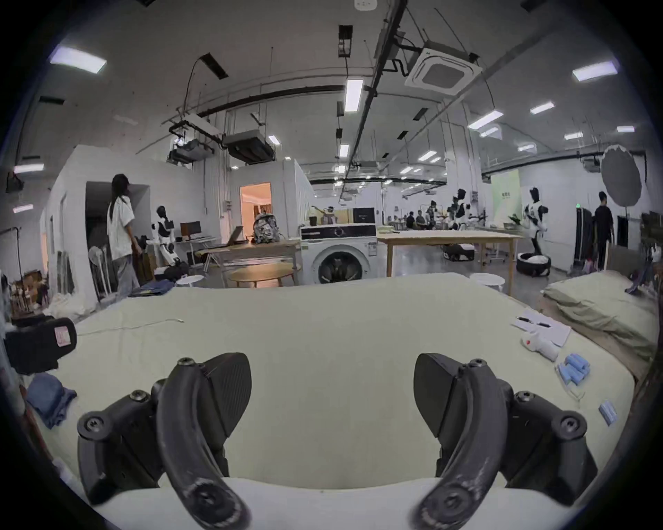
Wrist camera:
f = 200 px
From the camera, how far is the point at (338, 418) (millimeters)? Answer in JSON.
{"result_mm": 272}
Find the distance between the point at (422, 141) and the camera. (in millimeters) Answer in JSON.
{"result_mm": 6637}
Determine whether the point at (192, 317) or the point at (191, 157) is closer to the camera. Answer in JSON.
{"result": "point at (192, 317)"}
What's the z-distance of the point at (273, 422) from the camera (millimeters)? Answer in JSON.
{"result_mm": 260}
